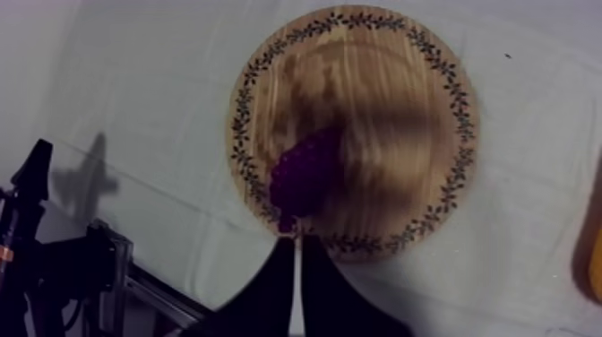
shallower of the point at (477,212) and the point at (59,82): the point at (477,212)
farther from camera (the point at (549,113) vs the point at (124,289)): the point at (124,289)
real distance the point at (125,101) to the point at (320,177): 0.355 metres
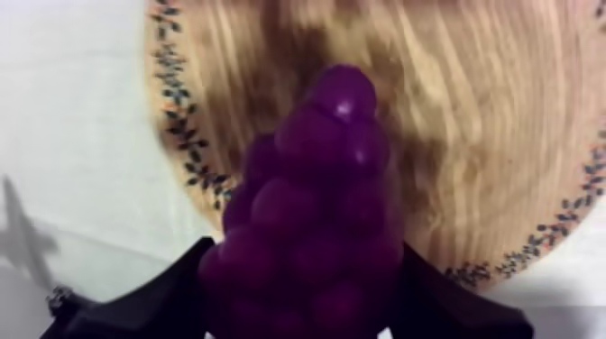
farther from camera (the point at (82,148) vs the point at (591,130)): the point at (82,148)
real distance the point at (591,130) to the point at (534,59): 0.060 metres
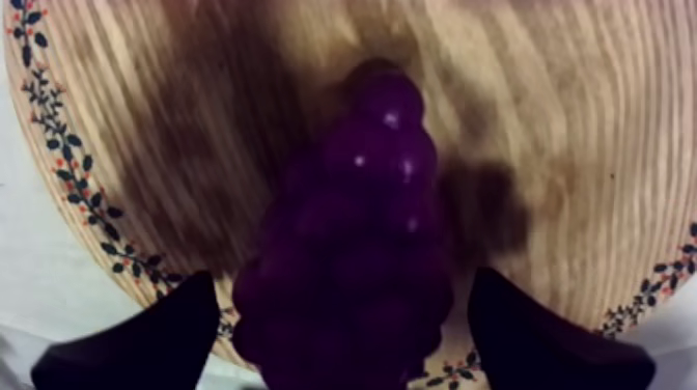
farther from camera (the point at (355,241) vs the point at (52,134)): the point at (52,134)
real distance the point at (541,170) to the point at (253,141): 0.095 metres
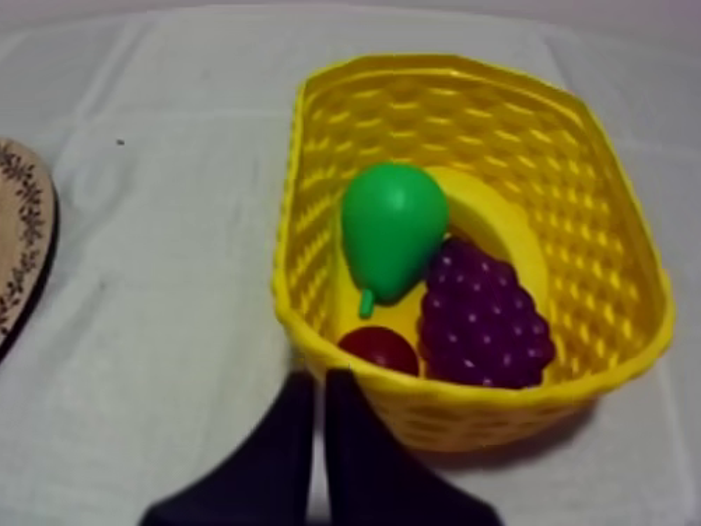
farther from camera (the point at (270,382) vs the point at (116,182)): the point at (116,182)
real distance the point at (697,179) to the point at (524,432): 0.343 metres
